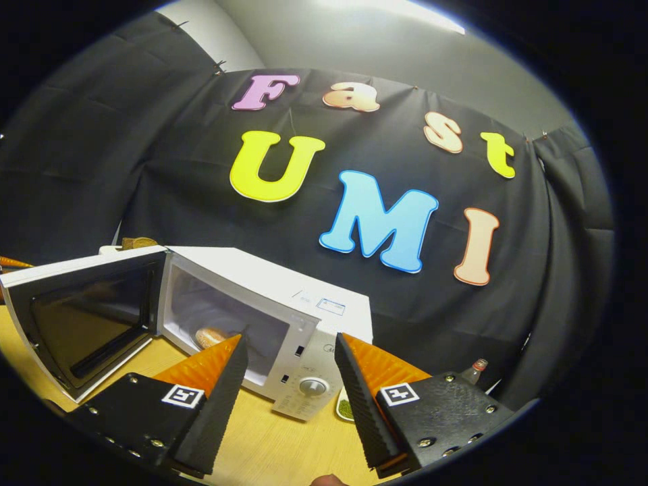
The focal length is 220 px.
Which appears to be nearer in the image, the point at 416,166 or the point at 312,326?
the point at 312,326

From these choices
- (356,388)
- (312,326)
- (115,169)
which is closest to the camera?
(356,388)

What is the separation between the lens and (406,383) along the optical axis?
78mm

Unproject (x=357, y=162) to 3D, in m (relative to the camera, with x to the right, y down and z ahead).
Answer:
(0.125, -0.318, 0.705)

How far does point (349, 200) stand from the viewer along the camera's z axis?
2.267 ft

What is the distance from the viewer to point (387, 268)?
2.166 feet

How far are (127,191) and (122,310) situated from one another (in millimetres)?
789

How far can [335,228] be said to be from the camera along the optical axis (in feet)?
2.25

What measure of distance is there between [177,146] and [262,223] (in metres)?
0.65

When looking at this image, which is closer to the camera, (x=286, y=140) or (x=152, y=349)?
(x=152, y=349)

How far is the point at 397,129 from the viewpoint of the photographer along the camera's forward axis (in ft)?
2.32

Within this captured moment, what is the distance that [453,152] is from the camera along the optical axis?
679 millimetres

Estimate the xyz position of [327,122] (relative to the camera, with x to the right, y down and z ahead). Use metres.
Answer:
(0.034, -0.537, 0.731)

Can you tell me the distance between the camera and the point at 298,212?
0.71 metres

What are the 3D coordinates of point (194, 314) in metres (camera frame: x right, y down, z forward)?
(-0.300, 0.192, 0.414)

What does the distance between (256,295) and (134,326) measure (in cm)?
28.9

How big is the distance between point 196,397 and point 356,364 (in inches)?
3.29

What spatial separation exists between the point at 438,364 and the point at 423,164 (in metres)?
0.81

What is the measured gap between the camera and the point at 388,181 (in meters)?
0.69

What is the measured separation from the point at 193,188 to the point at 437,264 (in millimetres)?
965

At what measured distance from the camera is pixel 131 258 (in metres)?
0.24

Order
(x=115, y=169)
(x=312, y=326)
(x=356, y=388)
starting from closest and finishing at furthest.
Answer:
1. (x=356, y=388)
2. (x=312, y=326)
3. (x=115, y=169)
